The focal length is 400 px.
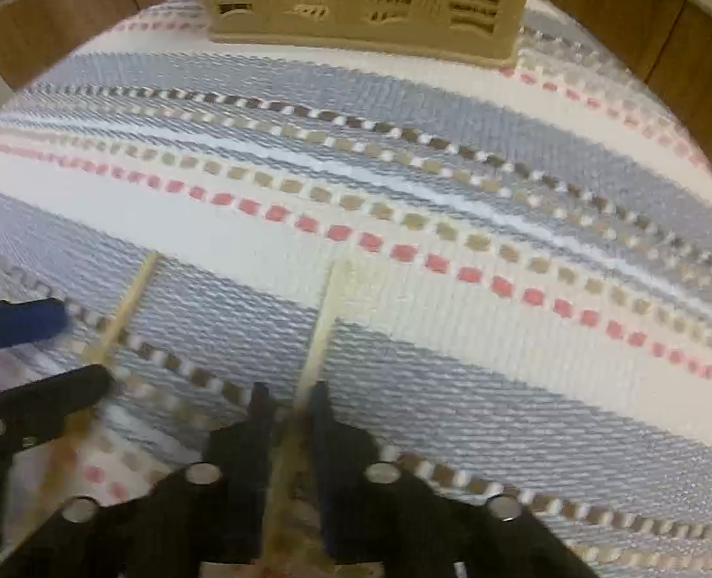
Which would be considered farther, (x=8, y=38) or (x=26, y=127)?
(x=8, y=38)

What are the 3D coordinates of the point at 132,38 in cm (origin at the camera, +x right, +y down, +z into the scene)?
(-15.4, -18.8, 21.6)

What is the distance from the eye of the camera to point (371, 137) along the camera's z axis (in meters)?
0.170

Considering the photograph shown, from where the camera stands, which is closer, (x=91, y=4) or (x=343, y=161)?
(x=343, y=161)

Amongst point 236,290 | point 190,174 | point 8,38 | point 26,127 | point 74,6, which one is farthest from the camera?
point 8,38

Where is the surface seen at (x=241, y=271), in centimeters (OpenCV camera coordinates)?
(-4.4, -0.7, 14.8)

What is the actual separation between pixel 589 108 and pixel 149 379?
25.2 cm

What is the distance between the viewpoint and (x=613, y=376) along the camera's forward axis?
0.428ft

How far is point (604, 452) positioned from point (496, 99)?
0.543 ft

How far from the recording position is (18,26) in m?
0.343

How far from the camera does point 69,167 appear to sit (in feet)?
0.570

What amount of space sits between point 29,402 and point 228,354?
7.2cm

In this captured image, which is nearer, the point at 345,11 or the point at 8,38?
the point at 345,11

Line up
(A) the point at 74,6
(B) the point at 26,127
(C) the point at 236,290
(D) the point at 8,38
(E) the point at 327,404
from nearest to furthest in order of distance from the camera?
(E) the point at 327,404 → (C) the point at 236,290 → (B) the point at 26,127 → (A) the point at 74,6 → (D) the point at 8,38

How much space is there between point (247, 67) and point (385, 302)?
6.03 inches

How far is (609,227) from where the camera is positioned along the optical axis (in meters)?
0.152

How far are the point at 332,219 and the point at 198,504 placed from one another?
116 mm

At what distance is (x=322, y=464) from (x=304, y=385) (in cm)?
5.0

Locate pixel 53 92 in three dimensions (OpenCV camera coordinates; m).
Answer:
(-0.212, -0.149, 0.202)

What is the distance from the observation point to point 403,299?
0.469ft

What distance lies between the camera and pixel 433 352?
0.446ft

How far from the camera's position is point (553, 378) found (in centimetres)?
13.1

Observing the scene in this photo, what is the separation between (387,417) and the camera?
12.8 cm
